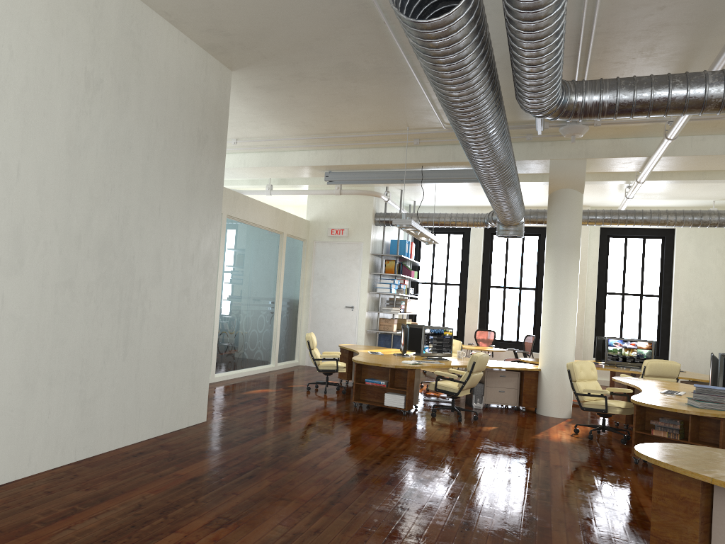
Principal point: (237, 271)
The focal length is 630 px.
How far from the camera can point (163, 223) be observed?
22.2 ft

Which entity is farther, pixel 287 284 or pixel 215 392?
pixel 287 284

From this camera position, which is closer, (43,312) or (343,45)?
(43,312)

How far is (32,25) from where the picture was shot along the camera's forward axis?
495 cm

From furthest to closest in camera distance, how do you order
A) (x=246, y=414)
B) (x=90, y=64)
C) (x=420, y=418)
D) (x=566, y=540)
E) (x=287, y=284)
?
(x=287, y=284), (x=420, y=418), (x=246, y=414), (x=90, y=64), (x=566, y=540)

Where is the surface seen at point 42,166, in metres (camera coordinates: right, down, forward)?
(-1.59, -0.86, 5.12)

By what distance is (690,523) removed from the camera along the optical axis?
3.97 m

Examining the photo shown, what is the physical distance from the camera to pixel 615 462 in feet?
23.6

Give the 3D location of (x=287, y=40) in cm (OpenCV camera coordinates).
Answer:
(55, -255, 692)

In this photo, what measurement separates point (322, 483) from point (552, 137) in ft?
23.8

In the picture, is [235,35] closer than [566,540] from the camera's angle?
No

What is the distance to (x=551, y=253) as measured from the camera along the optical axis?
33.9 ft

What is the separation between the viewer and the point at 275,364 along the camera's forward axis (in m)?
13.8

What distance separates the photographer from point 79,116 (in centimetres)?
550

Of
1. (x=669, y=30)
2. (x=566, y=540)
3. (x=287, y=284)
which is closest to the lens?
(x=566, y=540)

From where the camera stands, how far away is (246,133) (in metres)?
11.1

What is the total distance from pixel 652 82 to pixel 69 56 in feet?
16.0

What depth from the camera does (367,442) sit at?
24.0 feet

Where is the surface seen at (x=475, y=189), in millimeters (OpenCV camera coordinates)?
(5559, -1924, 14644)

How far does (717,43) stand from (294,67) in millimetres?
4336

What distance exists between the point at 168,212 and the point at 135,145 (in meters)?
0.89

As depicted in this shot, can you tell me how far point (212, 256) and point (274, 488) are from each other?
326cm

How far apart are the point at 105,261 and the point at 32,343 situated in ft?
3.74
